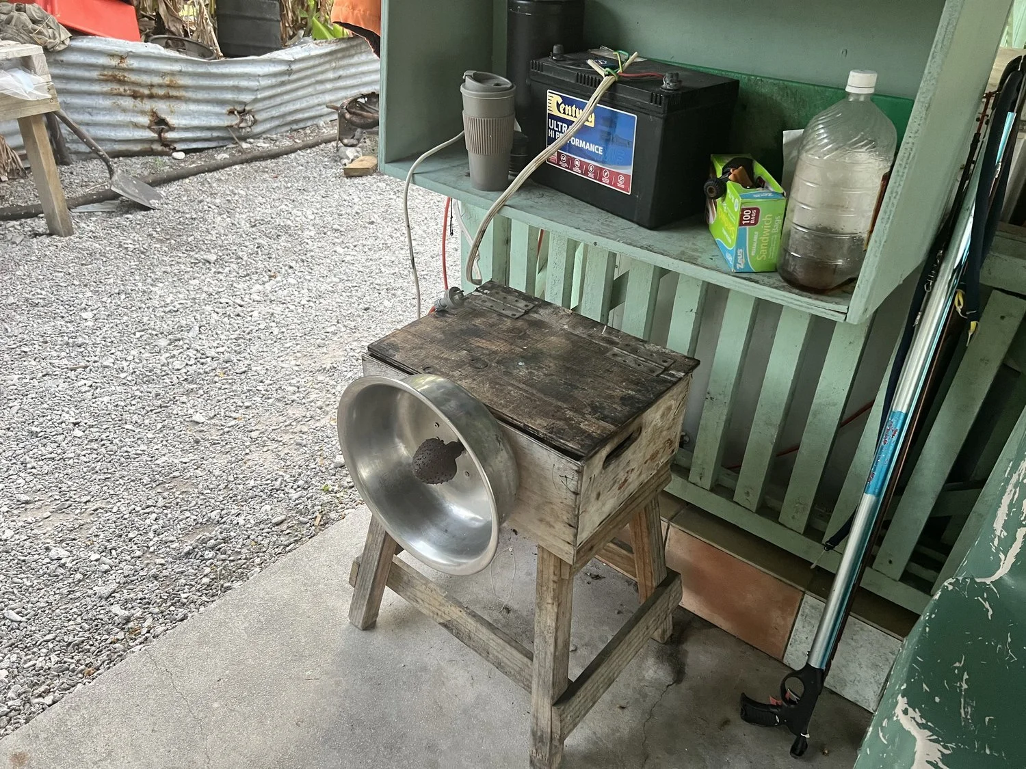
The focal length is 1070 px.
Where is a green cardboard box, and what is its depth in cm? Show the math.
Pixel: (748, 221)
Opposite edges: (740, 155), (754, 272)
Apparent span = sqrt((754 - 740)^2 + (272 - 155)^2) = 118 px
Physical span: about 16.6 cm
Distance from the camera = focal length * physical span / apparent span = 1070 * 16.6 / 118 = 150.5 cm
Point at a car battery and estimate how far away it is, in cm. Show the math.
Pixel: (631, 133)
Opposite edges: (531, 113), (734, 150)
Apparent span = sqrt((734 - 531)^2 + (150 - 113)^2) = 206 px
Physical span: about 31.3 cm
Distance from the camera = focal length * physical span / apparent span = 1070 * 31.3 / 206 = 162.6 cm
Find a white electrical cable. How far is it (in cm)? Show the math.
Pixel: (540, 162)
Opposite edges: (464, 275), (636, 51)
Apparent span = sqrt((636 - 464)^2 + (275 - 51)^2) = 282 px
Physical span: about 42.0 cm
Distance from the camera = focal length * physical span / apparent span = 1070 * 42.0 / 282 = 159.4 cm
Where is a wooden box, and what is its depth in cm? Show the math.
Pixel: (557, 405)
Opposite edges: (437, 313), (656, 488)
Apparent span = sqrt((656 - 437)^2 + (488 - 313)^2) = 280 px
Physical span: about 41.0 cm
Distance from the camera = focal length * physical span / apparent span = 1070 * 41.0 / 280 = 156.7 cm
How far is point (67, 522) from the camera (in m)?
2.23
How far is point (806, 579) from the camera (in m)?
1.85
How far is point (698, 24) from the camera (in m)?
1.70
